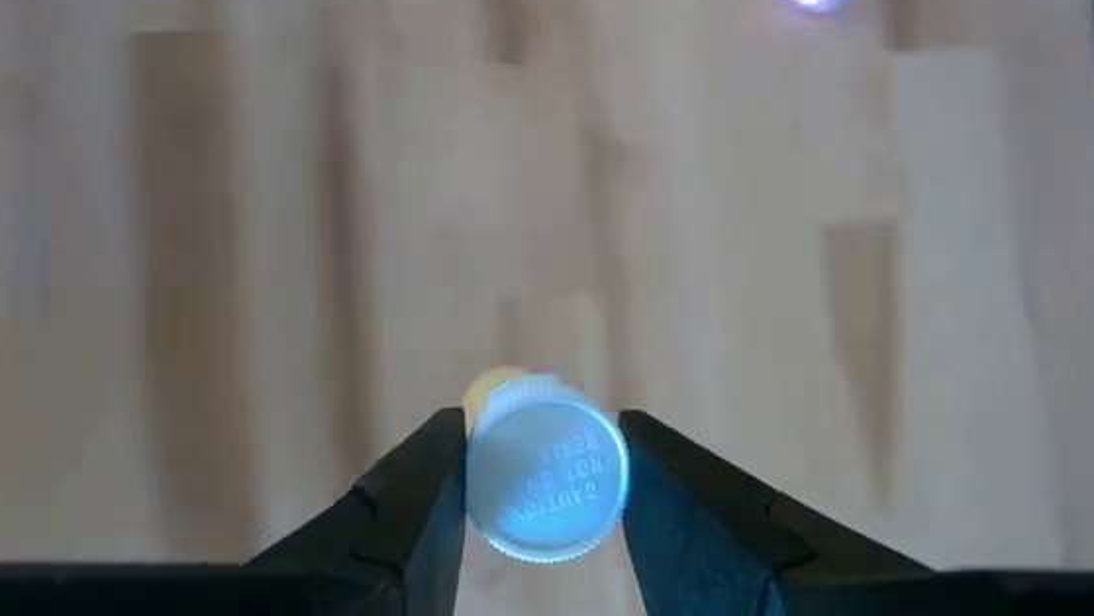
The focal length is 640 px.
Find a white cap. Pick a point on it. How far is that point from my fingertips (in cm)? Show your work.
Where the fingertips would meet: at (553, 442), depth ~ 11.0 cm
White cap: at (549, 454), depth ~ 9.7 cm
Ahead = object depth - fingertip depth = 9.7 - 11.0 = -1.3 cm
Right of the fingertips ~ -0.2 cm
Down from the fingertips ~ 0.0 cm
Straight-line distance = sqrt(ahead**2 + right**2 + down**2) = sqrt((-1.3)**2 + (-0.2)**2 + 0.0**2) = 1.3 cm
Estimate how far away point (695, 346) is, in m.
0.248
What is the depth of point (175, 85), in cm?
24.5
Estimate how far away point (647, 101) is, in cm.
25.3
